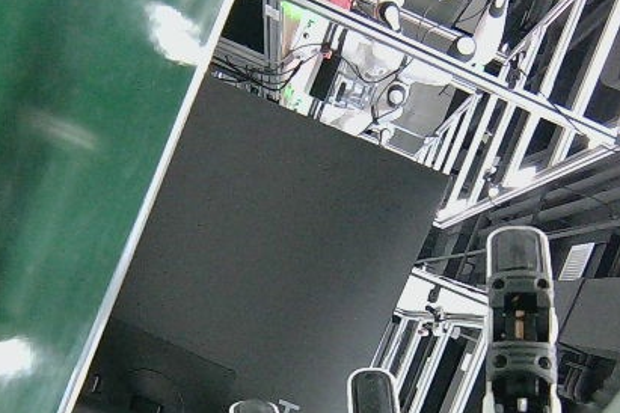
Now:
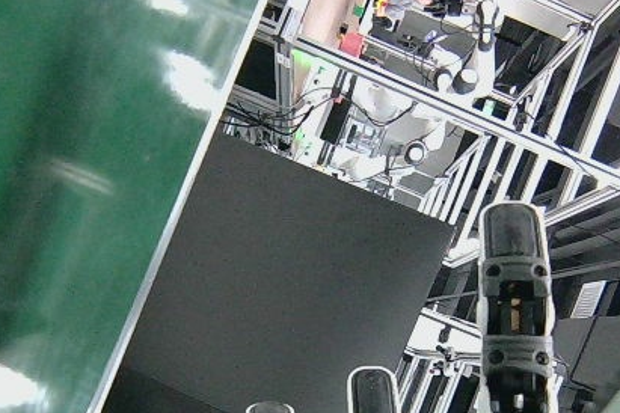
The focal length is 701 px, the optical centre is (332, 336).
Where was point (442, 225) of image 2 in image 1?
[434, 176]
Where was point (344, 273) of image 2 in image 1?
[335, 225]
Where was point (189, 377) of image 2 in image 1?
[179, 330]
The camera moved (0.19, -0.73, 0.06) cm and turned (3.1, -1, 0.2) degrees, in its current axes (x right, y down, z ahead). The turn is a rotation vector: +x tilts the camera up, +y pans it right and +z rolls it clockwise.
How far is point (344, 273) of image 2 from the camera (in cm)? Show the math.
Match in image 1: (335, 225)
Lens distortion: small
Without the rotation = (335, 225) rotated by (-3.1, 1, -0.2) degrees = (347, 264)
Parallax in y = 264 - 273 = -9 px, too small to triangulate
Estimated depth: about 57.3 cm
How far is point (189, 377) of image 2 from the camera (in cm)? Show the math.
Match in image 1: (179, 330)
Lens distortion: small
Without the rotation = (179, 330) rotated by (-3.1, 1, -0.2) degrees = (192, 368)
Parallax in y = 368 - 377 = -9 px, too small to triangulate
Estimated depth: about 59.9 cm
